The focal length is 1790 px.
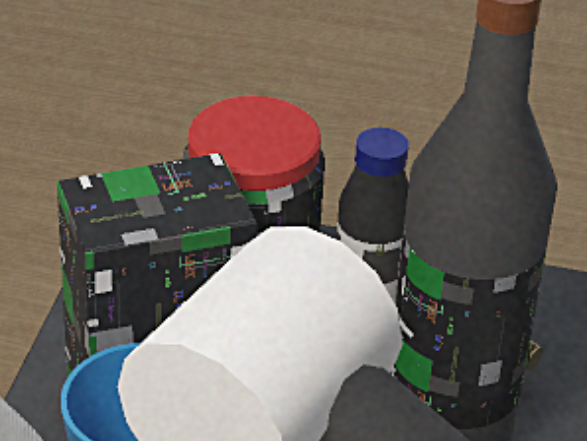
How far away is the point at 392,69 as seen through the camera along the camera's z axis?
2.857m

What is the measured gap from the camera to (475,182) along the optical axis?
2.975 feet

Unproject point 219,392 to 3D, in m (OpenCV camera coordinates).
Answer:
(-0.027, 0.063, 0.655)

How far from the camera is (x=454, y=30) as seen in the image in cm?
295.2

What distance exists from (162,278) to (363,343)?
0.936 feet

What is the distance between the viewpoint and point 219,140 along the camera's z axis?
103.9 cm

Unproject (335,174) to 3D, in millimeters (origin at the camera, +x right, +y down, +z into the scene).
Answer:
(62, -67, 2639)

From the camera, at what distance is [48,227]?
2.515 metres

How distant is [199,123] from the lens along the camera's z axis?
105.2 centimetres

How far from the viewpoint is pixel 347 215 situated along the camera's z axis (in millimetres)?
1054

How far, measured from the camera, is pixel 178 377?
0.663 meters

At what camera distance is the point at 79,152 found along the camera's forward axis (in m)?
2.655

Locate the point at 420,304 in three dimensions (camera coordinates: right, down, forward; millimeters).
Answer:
(68, 45, 961)
